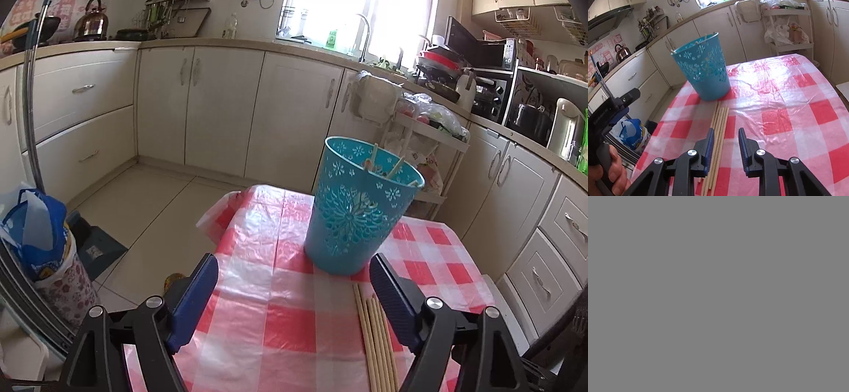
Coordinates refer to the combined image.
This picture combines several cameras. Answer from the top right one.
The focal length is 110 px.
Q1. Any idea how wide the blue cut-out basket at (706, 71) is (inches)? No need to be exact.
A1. 4 inches

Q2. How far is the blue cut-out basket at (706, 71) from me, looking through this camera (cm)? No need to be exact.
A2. 24 centimetres

